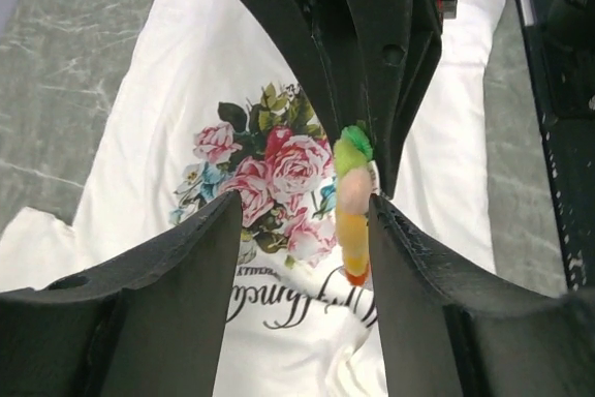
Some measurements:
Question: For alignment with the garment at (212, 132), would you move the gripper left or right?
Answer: left

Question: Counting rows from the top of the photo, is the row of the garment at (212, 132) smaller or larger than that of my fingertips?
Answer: smaller

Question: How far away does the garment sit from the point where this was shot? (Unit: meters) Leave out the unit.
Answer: 0.498

